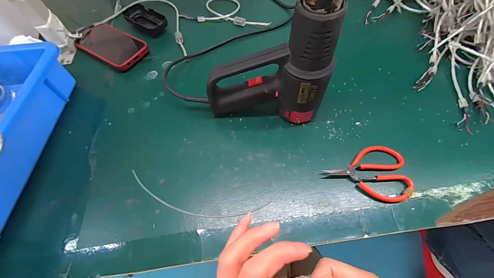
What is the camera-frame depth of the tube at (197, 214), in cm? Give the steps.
Opposite edges: (131, 171), (270, 203)
Real span parallel to the image plane ≈ 20.3 cm
Span in the image = √((270 - 131)² + (203 - 171)²) = 143 px
Focal length ≈ 220 px
Distance = focal length × real span / span in the image = 220 × 20.3 / 143 = 31.2 cm
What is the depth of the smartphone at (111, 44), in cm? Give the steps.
Opposite edges: (85, 30), (139, 60)
Real span parallel to the image plane ≈ 13.4 cm
Span in the image = √((139 - 85)² + (60 - 30)²) = 62 px
Distance = focal length × real span / span in the image = 220 × 13.4 / 62 = 47.5 cm
